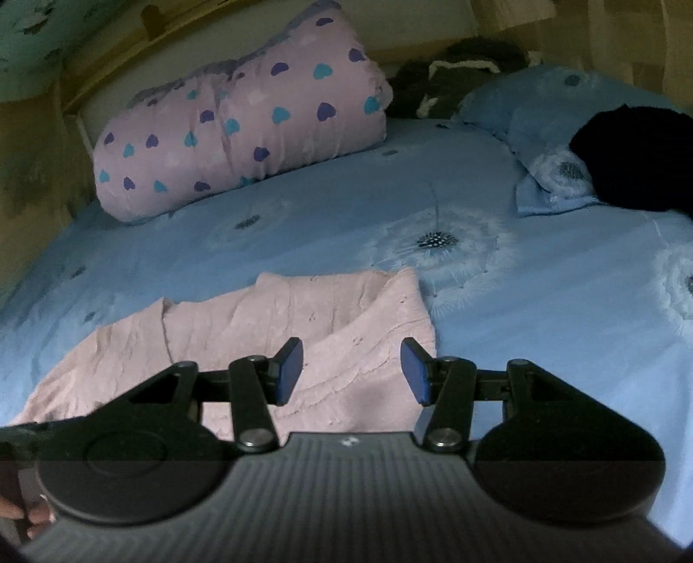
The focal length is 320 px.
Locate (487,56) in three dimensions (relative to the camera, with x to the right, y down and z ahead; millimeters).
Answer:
(452, -698, 831)

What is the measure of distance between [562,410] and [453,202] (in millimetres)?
404

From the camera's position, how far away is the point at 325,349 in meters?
0.262

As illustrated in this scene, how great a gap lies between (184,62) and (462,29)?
3.788 ft

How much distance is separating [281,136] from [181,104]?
1.021 ft

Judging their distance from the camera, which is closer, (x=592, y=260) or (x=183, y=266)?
(x=592, y=260)

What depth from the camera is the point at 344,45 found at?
61.2 centimetres

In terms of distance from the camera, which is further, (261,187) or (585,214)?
(261,187)

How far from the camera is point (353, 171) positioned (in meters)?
0.663

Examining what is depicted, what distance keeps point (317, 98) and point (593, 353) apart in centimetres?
67.7

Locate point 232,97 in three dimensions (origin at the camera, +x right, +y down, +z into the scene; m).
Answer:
(-0.280, -0.402, 0.653)

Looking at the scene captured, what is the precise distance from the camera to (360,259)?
37.0 centimetres

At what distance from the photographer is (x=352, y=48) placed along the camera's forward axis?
614mm

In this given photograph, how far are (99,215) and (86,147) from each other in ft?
1.404

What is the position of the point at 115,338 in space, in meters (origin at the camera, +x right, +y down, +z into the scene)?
(-0.326, 0.100, 0.351)

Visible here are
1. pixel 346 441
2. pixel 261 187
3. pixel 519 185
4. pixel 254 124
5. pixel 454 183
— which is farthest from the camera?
pixel 261 187

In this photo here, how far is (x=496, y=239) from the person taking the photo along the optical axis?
33.0 cm

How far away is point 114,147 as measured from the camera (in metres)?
0.676

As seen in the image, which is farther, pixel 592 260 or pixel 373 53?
pixel 373 53

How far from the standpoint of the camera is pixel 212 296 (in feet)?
1.279

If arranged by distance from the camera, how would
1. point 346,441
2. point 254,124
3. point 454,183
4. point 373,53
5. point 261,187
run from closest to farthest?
point 346,441
point 454,183
point 254,124
point 261,187
point 373,53

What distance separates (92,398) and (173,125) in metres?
0.667

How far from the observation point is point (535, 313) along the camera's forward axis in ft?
0.772
